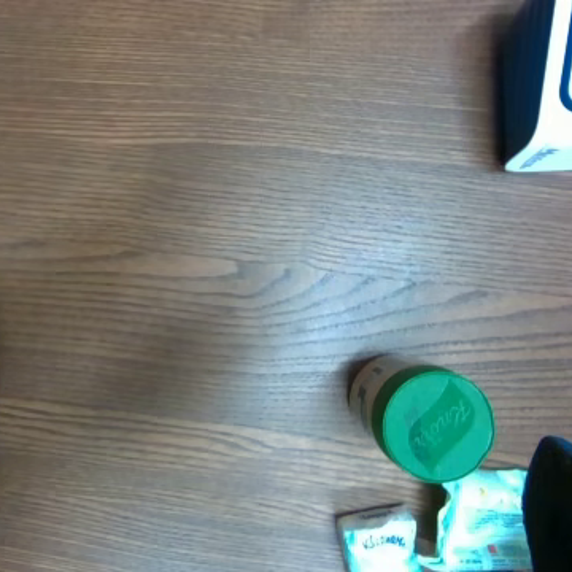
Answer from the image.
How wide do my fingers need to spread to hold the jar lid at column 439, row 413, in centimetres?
6.4 cm

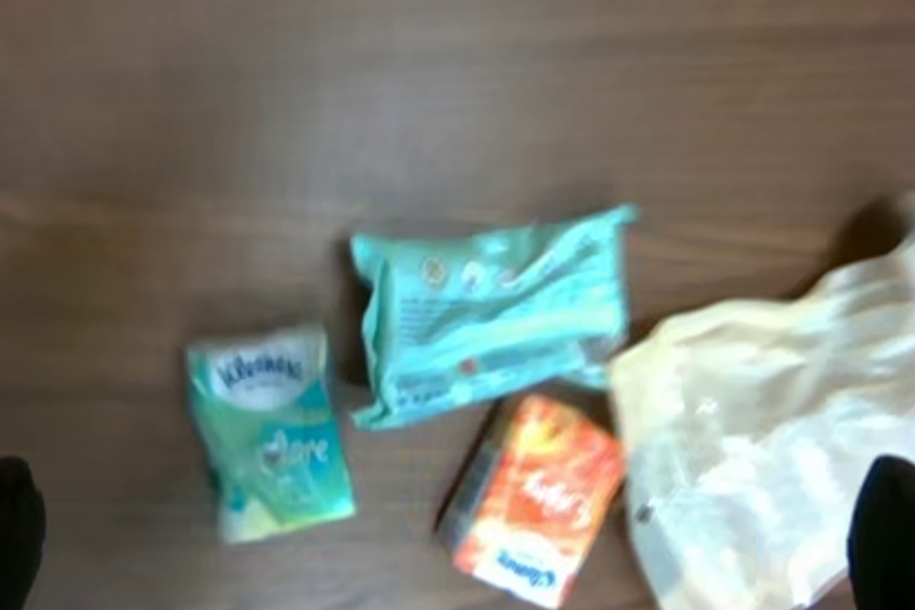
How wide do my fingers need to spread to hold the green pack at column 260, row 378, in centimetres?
4.7 cm

